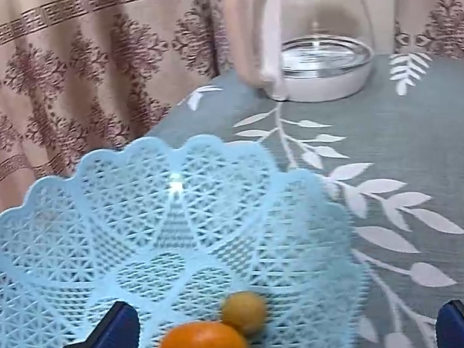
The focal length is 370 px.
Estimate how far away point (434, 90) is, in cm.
41.5
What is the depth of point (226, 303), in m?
0.189
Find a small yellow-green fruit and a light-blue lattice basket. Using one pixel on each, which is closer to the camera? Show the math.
Small yellow-green fruit: at (245, 313), depth: about 18.4 cm
Light-blue lattice basket: at (144, 223), depth: about 25.0 cm
Compare the depths: 18.4 < 25.0
Closer to the camera: small yellow-green fruit
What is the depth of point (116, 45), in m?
0.636
